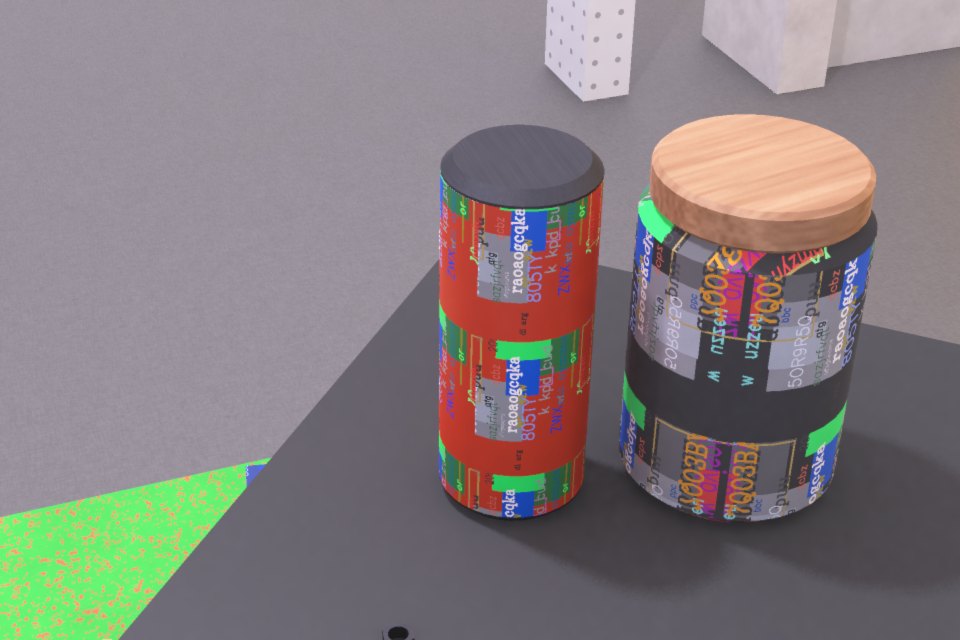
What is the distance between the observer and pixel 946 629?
51.9cm

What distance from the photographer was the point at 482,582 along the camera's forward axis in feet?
1.752

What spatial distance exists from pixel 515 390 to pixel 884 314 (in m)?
2.008

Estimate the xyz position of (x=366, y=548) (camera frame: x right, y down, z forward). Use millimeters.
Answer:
(-39, 79, 548)

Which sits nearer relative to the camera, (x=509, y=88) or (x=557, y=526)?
(x=557, y=526)

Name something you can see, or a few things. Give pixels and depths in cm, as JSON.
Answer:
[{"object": "can", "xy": [516, 317], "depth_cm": 50.9}]

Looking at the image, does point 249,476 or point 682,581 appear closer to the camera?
point 682,581

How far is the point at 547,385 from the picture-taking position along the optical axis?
52.6 cm

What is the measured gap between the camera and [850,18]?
3.158m

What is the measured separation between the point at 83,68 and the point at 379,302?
1062 mm

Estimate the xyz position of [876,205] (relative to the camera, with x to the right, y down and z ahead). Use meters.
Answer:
(0.687, -0.198, 2.728)

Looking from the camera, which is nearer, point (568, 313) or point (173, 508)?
point (568, 313)

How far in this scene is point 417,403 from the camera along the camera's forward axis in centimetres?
61.9

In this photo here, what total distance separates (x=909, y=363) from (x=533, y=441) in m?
0.195

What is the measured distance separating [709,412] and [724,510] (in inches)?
1.64

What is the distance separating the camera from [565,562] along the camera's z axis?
54.3 centimetres

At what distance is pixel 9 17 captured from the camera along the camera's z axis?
3356mm

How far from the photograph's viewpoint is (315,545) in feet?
1.799
